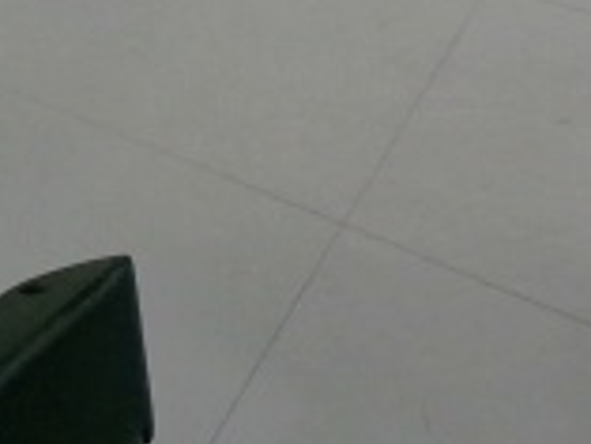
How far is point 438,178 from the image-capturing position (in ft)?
0.727

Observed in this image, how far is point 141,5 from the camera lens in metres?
0.281

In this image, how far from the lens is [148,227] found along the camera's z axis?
23.9 cm

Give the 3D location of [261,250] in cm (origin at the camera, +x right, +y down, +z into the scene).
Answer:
(-0.8, 0.8, 22.6)

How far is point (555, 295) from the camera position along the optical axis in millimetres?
197

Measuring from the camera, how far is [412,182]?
22.3 centimetres

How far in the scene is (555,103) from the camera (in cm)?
22.3

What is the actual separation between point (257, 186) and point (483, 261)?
68 millimetres

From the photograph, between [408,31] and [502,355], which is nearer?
[502,355]

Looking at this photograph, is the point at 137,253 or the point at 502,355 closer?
the point at 502,355

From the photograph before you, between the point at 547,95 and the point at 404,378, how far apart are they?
0.091 metres

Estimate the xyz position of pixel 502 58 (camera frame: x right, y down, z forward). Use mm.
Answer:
(61, -48, 235)

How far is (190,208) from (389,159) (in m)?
0.057

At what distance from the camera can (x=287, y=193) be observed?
23.2 cm

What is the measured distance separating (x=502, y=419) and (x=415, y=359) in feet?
0.086

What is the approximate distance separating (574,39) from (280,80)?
3.47 inches

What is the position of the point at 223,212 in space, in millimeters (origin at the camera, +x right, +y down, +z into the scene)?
(-18, -2, 235)

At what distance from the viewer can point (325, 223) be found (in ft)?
0.736

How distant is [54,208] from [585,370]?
0.155 m

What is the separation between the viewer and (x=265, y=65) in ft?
0.842
